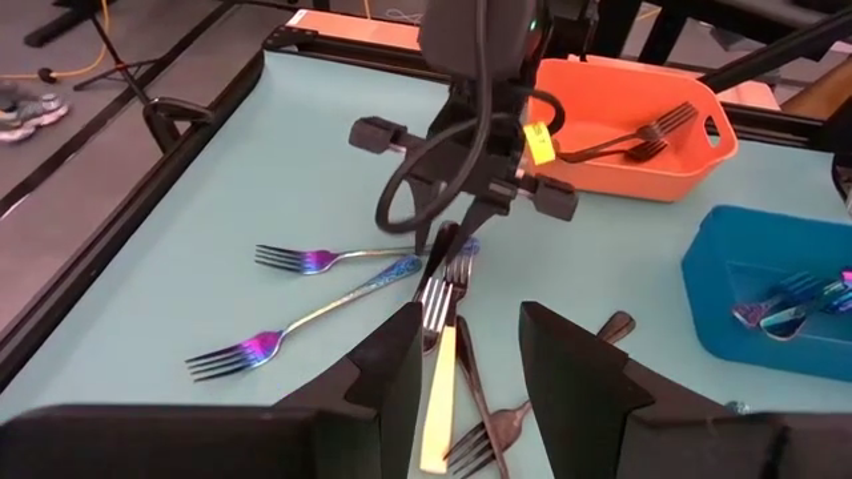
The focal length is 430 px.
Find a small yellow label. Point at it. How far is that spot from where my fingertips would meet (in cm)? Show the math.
Where the fingertips would meet: at (469, 319), depth ≈ 11.0 cm
Small yellow label: at (537, 133), depth ≈ 31.9 cm
Forward = object depth - fingertip depth = 31.9 - 11.0 = 20.9 cm
Right of the fingertips ≈ 6.9 cm
Down from the fingertips ≈ -10.1 cm
Total distance = √(forward² + right² + down²) = √(20.9² + 6.9² + (-10.1)²) = 24.2 cm
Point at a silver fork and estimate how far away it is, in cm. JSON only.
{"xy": [244, 357], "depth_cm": 33.8}
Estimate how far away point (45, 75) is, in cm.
191.0
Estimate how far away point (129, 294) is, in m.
0.367
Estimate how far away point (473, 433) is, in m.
0.313
